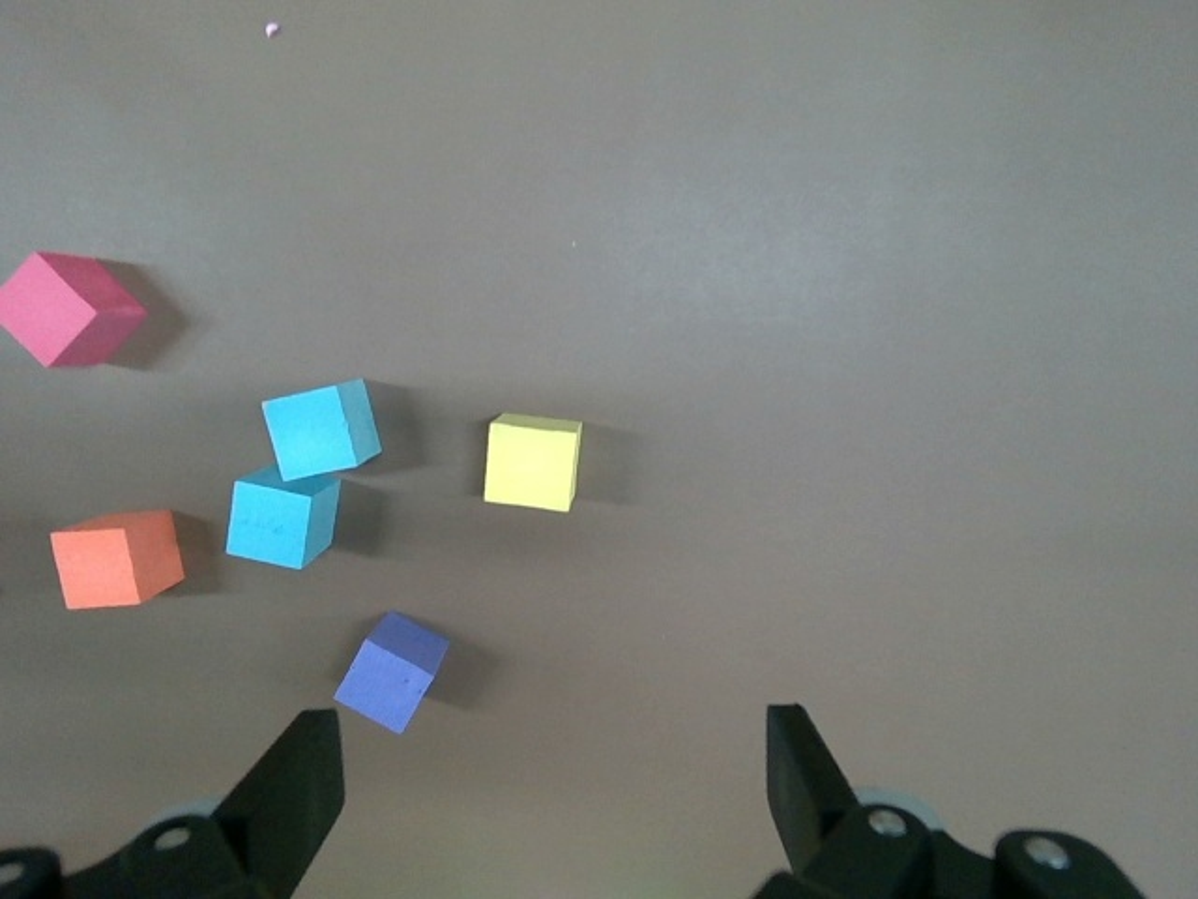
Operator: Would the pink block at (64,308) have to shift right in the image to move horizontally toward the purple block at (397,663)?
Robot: Yes
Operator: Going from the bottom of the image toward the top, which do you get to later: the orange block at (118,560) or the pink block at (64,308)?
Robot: The pink block
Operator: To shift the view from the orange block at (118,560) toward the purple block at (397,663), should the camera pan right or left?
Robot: Right
